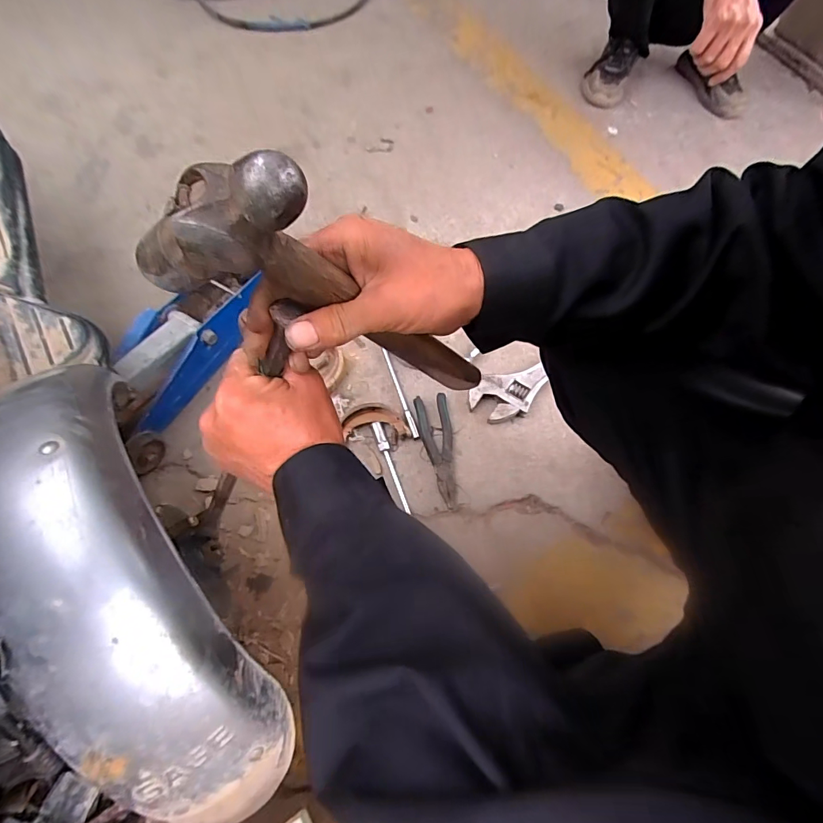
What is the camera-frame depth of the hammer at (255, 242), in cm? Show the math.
Edges: (135, 253), (480, 372)
Actual span across the view ~ 23.2 cm
Apparent span = sqrt((480 - 135)**2 + (372 - 253)**2) = 365 px
Focal length ~ 450 px
Depth = focal length * actual span / apparent span = 450 * 23.2 / 365 = 28.6 cm
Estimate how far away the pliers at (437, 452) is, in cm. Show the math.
Edges: (436, 396), (457, 507)
Actual span across the view ~ 17.6 cm
Apparent span = sqrt((457 - 436)**2 + (507 - 396)**2) = 113 px
Depth = focal length * actual span / apparent span = 450 * 17.6 / 113 = 70.1 cm
